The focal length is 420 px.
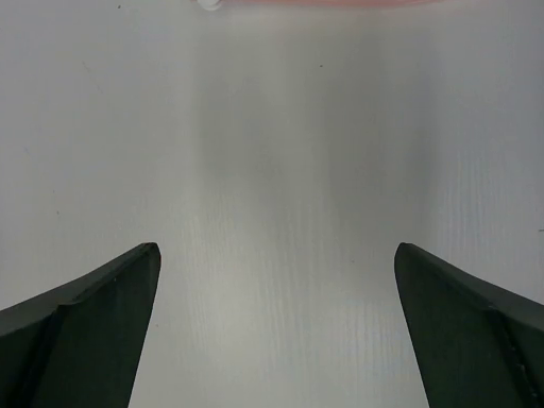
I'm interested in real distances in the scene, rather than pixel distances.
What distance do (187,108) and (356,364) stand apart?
0.683ft

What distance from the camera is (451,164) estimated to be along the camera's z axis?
0.842 ft

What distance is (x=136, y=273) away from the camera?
0.421 feet

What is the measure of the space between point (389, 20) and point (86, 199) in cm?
23.9

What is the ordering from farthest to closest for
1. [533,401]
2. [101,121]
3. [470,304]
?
[101,121]
[470,304]
[533,401]

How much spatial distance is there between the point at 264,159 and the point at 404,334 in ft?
0.486

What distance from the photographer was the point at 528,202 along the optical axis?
25.1 centimetres

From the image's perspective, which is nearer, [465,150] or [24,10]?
[465,150]

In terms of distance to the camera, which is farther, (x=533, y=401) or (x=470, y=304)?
(x=470, y=304)

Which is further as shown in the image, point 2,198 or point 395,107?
point 2,198

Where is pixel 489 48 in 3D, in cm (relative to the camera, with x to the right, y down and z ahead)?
(13.1, -9.4, 24.5)

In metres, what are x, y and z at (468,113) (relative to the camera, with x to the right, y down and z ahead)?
(0.121, -0.056, 0.251)

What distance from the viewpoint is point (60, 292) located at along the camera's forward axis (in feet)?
0.328

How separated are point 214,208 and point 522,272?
0.203m

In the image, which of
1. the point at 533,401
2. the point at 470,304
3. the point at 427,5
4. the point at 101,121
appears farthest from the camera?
the point at 101,121

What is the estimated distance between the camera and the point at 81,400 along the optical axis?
94 millimetres

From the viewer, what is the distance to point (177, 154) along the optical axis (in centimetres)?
28.7

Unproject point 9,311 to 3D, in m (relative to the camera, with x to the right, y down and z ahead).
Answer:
(-0.056, 0.023, 0.089)

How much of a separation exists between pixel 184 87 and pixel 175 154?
0.046m

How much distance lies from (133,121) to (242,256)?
0.121 metres

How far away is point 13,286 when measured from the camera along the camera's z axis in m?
0.322

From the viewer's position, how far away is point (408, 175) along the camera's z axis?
26.2 cm

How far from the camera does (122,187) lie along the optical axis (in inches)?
11.68
